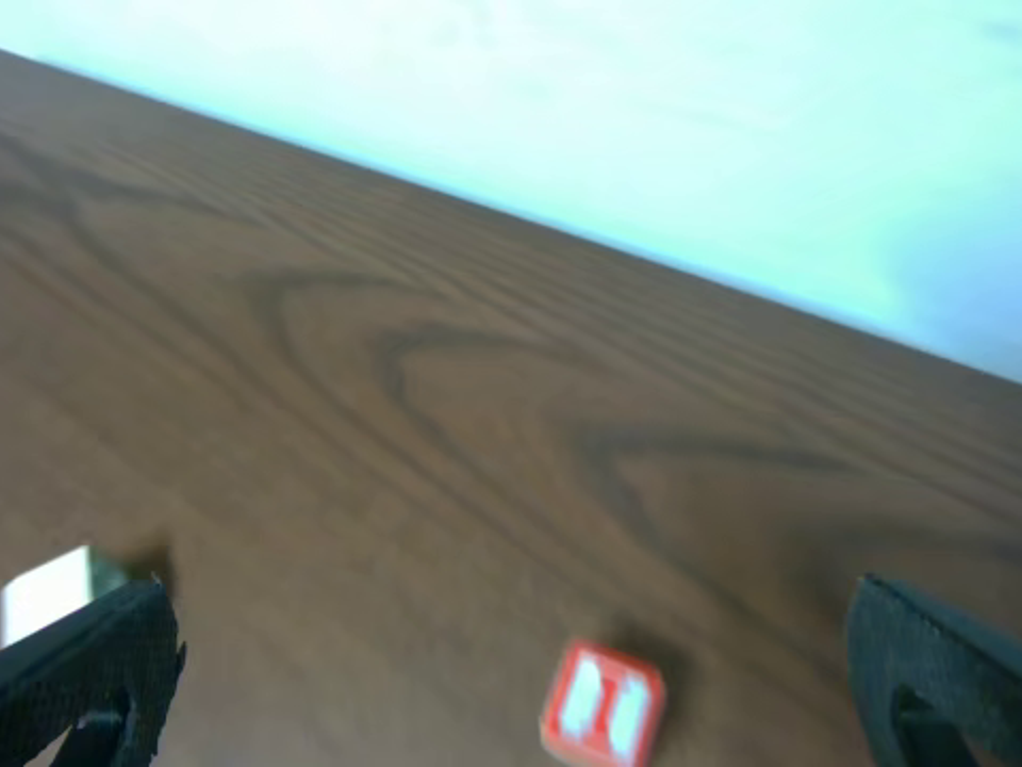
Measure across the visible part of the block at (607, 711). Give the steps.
Real span ≈ 3.2 cm
Edges: (549, 692), (654, 727)
Apparent span = √((654 - 549)² + (727 - 692)²) = 111 px
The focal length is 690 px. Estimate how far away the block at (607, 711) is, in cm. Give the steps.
Depth = focal length · real span / apparent span = 690 · 3.2 / 111 = 19.9 cm
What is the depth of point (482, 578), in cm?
26.3
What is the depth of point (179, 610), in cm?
27.5
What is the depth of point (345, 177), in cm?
40.7
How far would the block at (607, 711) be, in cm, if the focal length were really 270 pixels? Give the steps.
Depth = focal length · real span / apparent span = 270 · 3.2 / 111 = 7.8 cm
